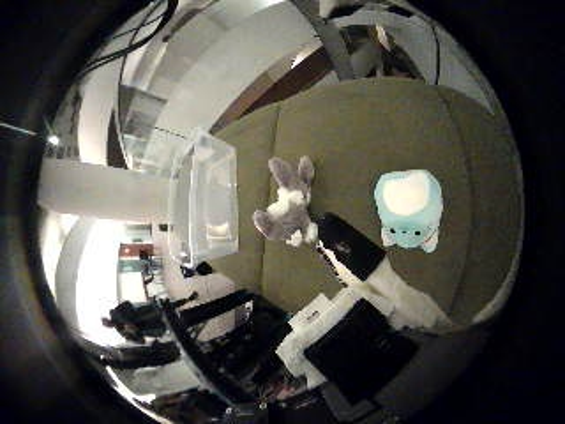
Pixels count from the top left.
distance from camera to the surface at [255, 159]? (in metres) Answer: 0.453 metres
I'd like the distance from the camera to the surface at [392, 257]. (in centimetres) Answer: 20.9 centimetres
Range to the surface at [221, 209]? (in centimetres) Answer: 40.5 centimetres
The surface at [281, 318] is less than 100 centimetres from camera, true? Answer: yes
